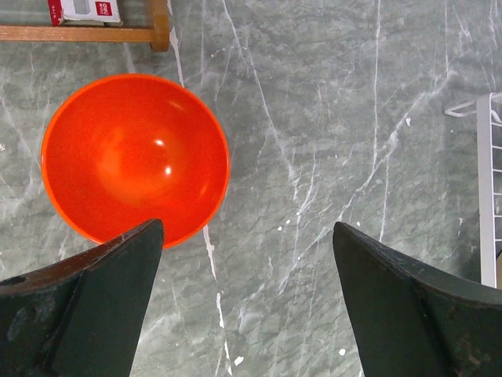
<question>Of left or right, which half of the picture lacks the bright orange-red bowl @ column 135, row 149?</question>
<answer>Right.</answer>
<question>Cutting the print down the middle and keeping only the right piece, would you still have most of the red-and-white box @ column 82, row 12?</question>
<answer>No.</answer>
